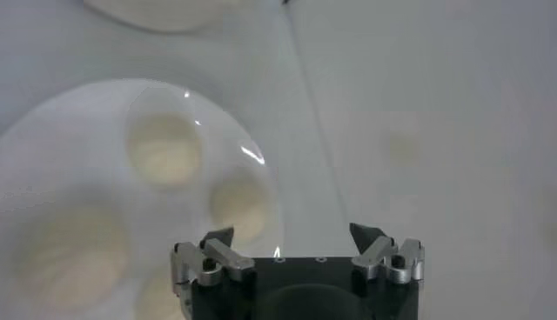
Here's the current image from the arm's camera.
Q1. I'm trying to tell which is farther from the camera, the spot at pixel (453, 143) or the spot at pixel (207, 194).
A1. spot at pixel (453, 143)

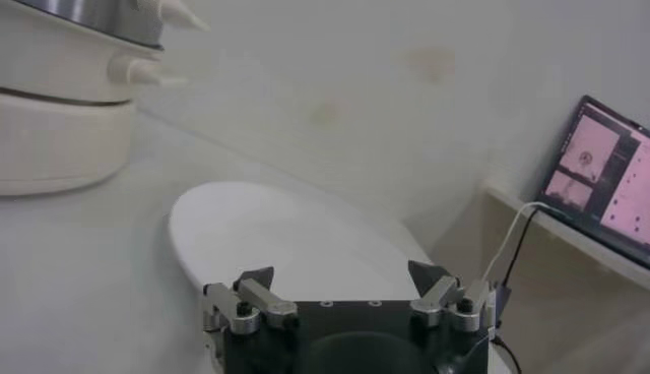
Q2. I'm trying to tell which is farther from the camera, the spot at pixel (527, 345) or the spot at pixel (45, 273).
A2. spot at pixel (527, 345)

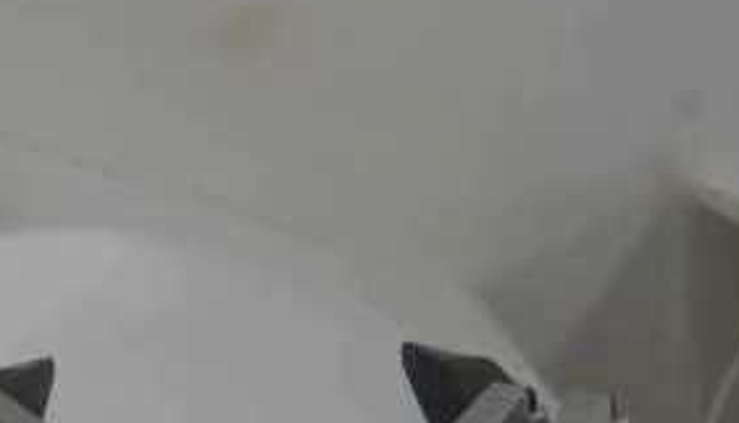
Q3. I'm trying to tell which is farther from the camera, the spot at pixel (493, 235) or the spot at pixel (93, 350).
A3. spot at pixel (493, 235)

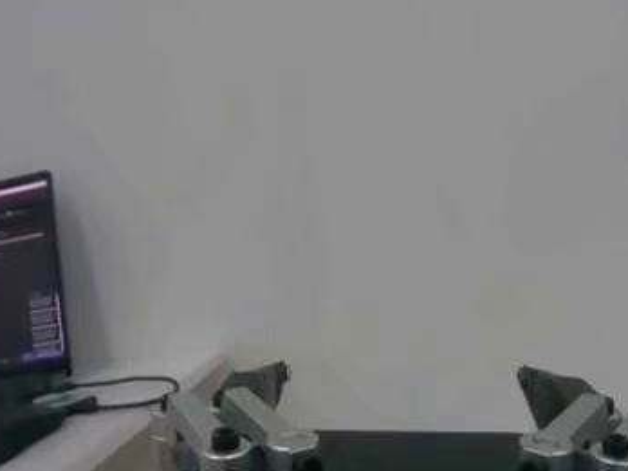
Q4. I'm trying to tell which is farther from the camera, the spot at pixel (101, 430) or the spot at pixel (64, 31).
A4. spot at pixel (64, 31)

